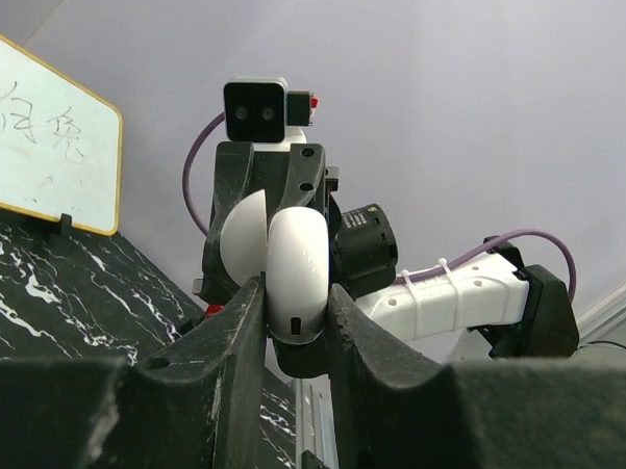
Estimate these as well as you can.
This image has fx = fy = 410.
the spot at (84, 122) vs the spot at (332, 306) closest: The spot at (332, 306)
the spot at (179, 36) vs the spot at (609, 345) closest: The spot at (179, 36)
the spot at (290, 285) vs the spot at (99, 202) closest: The spot at (290, 285)
